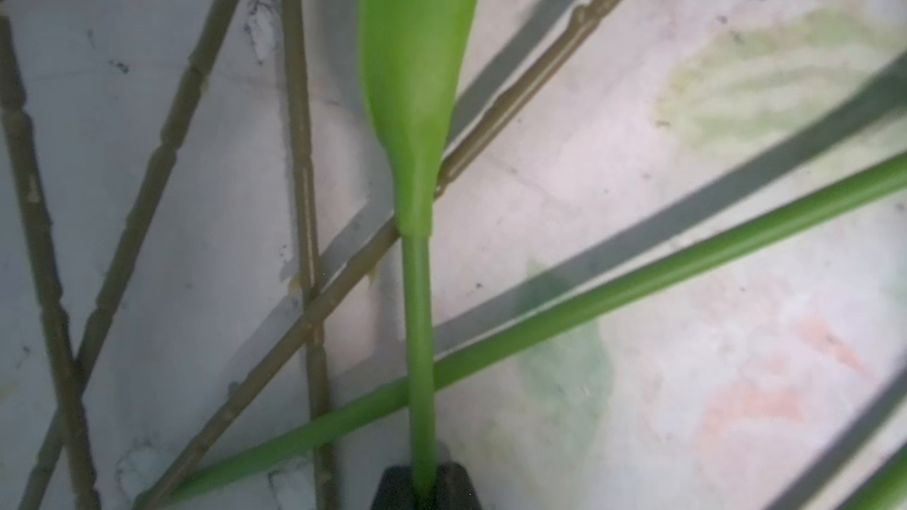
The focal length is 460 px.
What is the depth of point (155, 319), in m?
0.097
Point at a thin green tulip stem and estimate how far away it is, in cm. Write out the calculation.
Location: (421, 326)
Endpoints: (414, 236), (426, 504)
Apparent size = sqrt((426 - 414)**2 + (504 - 236)**2) = 268 px
Real size ~ 4.6 cm
Distance = focal length * real size / apparent size = 460 * 4.6 / 268 = 7.9 cm
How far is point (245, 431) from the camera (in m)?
0.097
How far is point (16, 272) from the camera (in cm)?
10.0
